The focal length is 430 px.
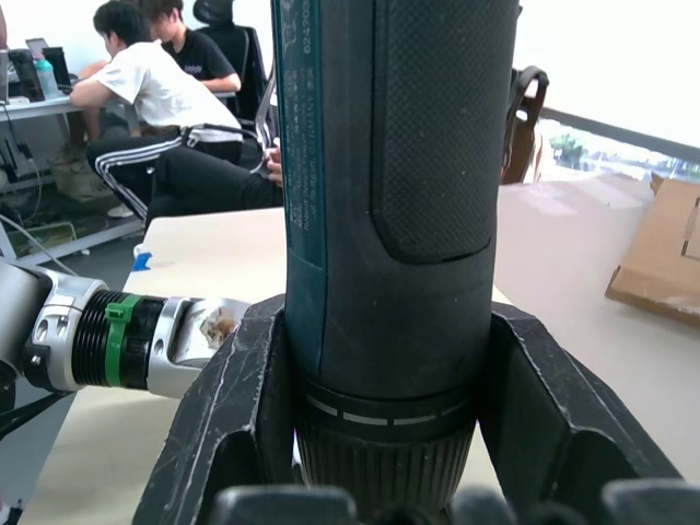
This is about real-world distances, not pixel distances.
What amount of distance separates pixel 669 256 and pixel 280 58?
512mm

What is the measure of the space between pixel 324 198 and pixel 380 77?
18 millimetres

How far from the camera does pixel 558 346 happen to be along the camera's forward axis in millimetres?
70

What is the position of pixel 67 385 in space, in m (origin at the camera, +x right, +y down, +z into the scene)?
(-0.158, 0.071, 0.235)

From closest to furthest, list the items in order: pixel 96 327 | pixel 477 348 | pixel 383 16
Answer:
pixel 383 16
pixel 477 348
pixel 96 327

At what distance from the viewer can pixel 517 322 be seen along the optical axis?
7.6 cm

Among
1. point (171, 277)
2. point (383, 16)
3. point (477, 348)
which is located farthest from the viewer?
point (171, 277)

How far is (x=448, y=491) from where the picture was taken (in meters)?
0.085

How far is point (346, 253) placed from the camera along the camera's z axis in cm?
6.3

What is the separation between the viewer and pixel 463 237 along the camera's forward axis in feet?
0.211

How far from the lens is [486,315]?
0.243 feet

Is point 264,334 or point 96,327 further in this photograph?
point 96,327

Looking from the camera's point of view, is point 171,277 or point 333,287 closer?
point 333,287

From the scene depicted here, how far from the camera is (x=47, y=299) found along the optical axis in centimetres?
23.4

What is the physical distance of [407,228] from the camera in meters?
0.061

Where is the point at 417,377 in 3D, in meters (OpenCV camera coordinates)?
(0.011, 0.019, 0.069)

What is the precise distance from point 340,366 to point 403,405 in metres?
0.012

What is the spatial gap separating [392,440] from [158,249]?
52.0 cm

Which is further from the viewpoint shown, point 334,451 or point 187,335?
point 187,335

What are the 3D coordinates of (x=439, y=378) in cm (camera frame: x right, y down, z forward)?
(1.4, 2.0, 7.1)

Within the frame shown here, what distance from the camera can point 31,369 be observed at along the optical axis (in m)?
0.224

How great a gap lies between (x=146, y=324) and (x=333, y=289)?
0.207m
